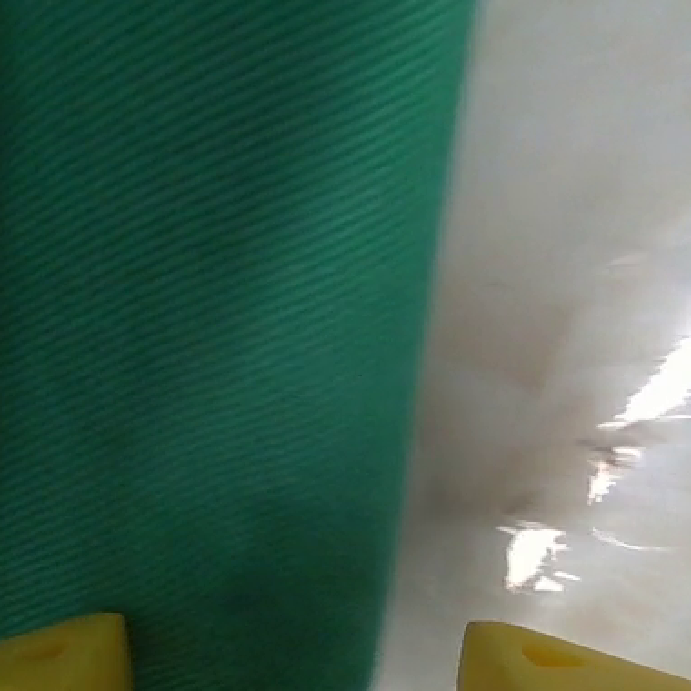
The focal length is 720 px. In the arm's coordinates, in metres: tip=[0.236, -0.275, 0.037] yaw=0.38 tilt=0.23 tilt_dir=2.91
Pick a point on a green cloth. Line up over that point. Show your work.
Green cloth: at (79, 220)
Where the gripper would land: (297, 652)
Error right in the picture: about -0.023 m
Error up in the picture: about 0.056 m
Picture right, in the arm's axes = (cos(yaw), sin(yaw)) = (cos(0.38), sin(0.38)) = (0.929, 0.371)
Picture up, in the arm's axes = (-sin(yaw), cos(yaw)) = (-0.371, 0.929)
Move = error right * picture right + error up * picture up = -0.023 * (0.929, 0.371) + 0.056 * (-0.371, 0.929) = (-0.042, 0.043) m
Target = tip + move = (0.236, -0.275) + (-0.042, 0.043) = (0.194, -0.232) m
Distance to move = sqrt((-0.042)^2 + 0.043^2) = 0.060 m
Lined up before the move (within 0.02 m)? 0.060 >= 0.02, so no
